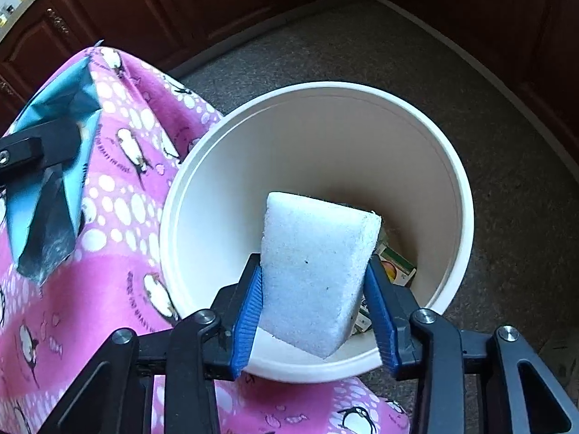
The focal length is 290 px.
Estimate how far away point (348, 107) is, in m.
0.281
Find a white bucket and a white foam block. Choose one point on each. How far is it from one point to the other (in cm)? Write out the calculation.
White bucket: pixel (332, 141), depth ≈ 32.7 cm
White foam block: pixel (316, 245), depth ≈ 10.3 cm
Gap in the image plane ≈ 8.1 cm
Depth gap = 32.7 - 10.3 = 22.4 cm
Total distance = √(gap in the image plane² + depth gap²) = √(8.1² + 22.4²) = 23.8 cm
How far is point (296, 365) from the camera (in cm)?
17.0
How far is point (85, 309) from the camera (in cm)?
12.5
